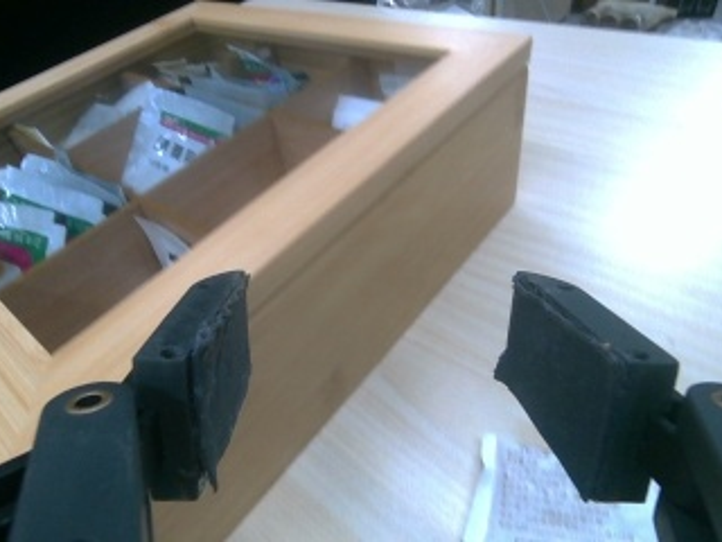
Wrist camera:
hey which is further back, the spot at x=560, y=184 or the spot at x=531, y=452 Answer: the spot at x=560, y=184
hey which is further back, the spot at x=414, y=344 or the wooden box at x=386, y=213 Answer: the spot at x=414, y=344
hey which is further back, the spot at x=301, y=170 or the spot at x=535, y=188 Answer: the spot at x=535, y=188
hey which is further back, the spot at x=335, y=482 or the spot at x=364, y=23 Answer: the spot at x=364, y=23
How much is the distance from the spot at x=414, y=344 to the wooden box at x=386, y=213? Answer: 6.8 centimeters
